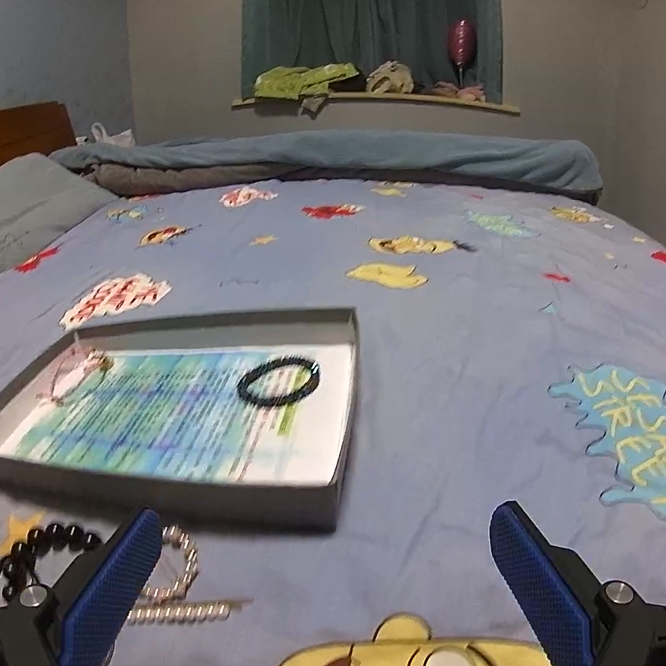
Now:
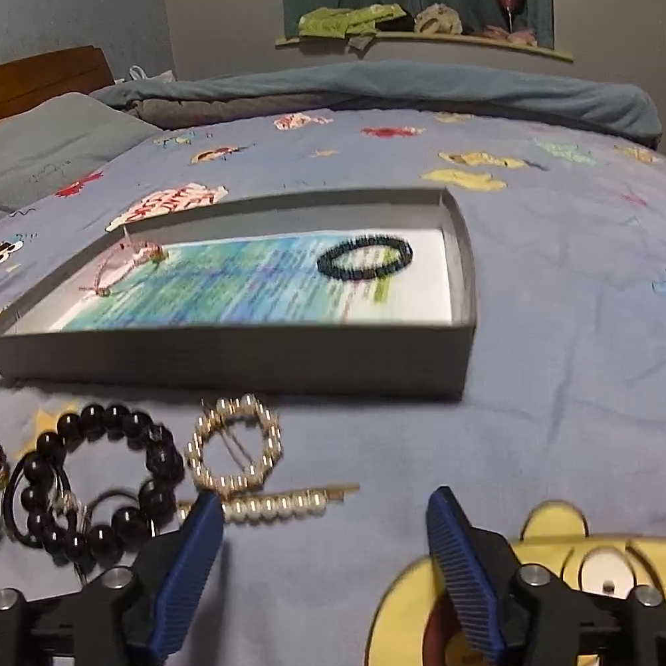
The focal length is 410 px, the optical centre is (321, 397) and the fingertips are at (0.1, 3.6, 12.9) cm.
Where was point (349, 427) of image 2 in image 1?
[248, 553]
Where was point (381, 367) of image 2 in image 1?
[270, 511]
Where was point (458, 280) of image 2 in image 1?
[348, 417]
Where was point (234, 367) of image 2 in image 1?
[164, 500]
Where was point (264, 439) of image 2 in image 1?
[185, 560]
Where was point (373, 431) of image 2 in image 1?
[266, 556]
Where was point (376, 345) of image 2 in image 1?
[266, 497]
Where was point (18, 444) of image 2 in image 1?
out of view
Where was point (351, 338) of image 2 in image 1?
[247, 491]
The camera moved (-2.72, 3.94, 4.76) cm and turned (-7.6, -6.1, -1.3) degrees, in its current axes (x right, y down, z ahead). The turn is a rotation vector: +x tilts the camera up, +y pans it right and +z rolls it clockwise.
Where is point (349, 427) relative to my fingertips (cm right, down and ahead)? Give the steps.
Match in image 1: (248, 553)
Lens distortion: too large to triangulate
Depth ≈ 15.3 cm
Right of the camera = (x − centre x) × depth / focal length = (349 − 321) × 15.3 / 410 = 1.0 cm
Down from the camera = (y − centre y) × depth / focal length = (427 − 397) × 15.3 / 410 = 1.1 cm
Offset = (right, down, depth) − fingertips = (1.0, 1.1, 15.3) − (0.1, 3.6, 12.9) = (0.9, -2.5, 2.4) cm
Between the fingers? no
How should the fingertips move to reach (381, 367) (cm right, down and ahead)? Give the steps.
Match in image 1: (270, 511)
Lens distortion: small
Corrected for the turn = (270, 511) rotated by (7.6, 6.1, 1.3) degrees = (313, 453)
Disparity in y = 453 − 367 = 86 px
Pixels from centre = 453 − 397 = 56 px
Depth = (focal length × move down − pixels from centre × move ahead) / disparity = (410 × 3.94 − 56 × 4.76) / 86 = (1615.4 − 266.56) / 86 = 1348.84 / 86 = 15.7 cm
Right of the camera = (x − centre x) × depth / focal length = (381 − 321) × 15.7 / 410 = 2.3 cm
Down from the camera = (y − centre y) × depth / focal length = (367 − 397) × 15.7 / 410 = -1.1 cm
Offset = (right, down, depth) − fingertips = (2.3, -1.1, 15.7) − (0.1, 3.6, 12.9) = (2.2, -4.7, 2.8) cm
Between the fingers? no
